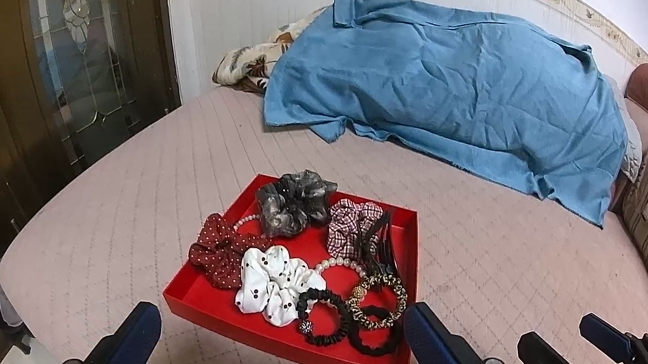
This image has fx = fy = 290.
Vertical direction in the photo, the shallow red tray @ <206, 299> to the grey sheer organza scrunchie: up.
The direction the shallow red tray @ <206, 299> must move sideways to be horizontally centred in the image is right.
